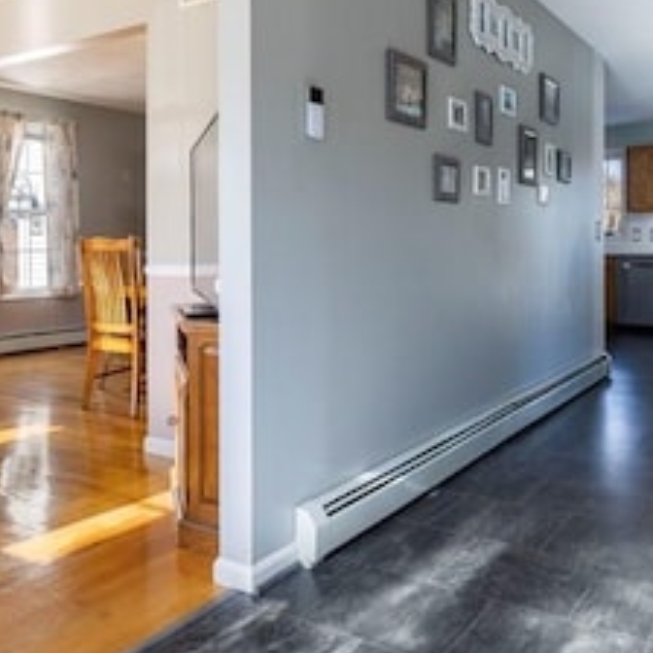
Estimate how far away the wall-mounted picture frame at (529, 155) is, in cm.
441.8
